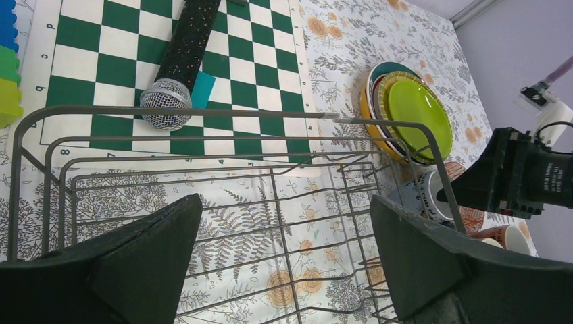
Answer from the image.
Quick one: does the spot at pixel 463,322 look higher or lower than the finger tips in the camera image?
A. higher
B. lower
B
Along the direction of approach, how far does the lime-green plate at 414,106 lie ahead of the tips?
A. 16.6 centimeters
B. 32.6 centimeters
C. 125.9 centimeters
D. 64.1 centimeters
B
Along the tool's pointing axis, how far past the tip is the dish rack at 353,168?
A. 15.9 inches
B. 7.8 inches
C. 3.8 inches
B
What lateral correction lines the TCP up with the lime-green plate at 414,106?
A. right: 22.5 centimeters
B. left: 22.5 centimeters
A
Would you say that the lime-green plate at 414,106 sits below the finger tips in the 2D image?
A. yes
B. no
B
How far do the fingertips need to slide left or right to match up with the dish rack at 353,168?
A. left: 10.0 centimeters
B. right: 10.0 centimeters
B
